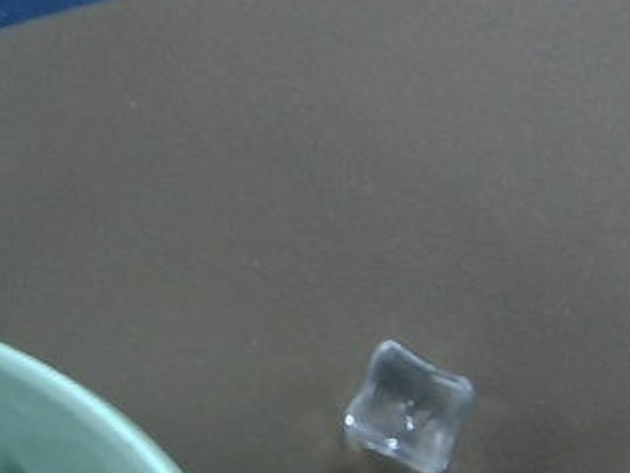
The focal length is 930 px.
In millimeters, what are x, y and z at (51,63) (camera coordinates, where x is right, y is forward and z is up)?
(-56, 194, 37)

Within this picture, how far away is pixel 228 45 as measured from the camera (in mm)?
191

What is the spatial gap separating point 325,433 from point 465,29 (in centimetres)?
8.4

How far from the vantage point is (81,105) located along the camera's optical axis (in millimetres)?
192

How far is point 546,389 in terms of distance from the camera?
0.18 metres

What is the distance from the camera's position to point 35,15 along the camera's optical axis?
0.20 m

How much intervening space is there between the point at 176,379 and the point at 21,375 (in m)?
0.04

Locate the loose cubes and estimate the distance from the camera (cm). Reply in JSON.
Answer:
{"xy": [407, 405], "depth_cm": 17.9}

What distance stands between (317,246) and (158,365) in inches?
1.57

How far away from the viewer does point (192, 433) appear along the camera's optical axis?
0.600ft

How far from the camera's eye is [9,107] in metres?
0.19

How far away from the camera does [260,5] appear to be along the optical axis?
19.1cm

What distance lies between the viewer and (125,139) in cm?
19.1

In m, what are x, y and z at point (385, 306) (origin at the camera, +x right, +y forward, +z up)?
(0.014, 0.182, -0.014)
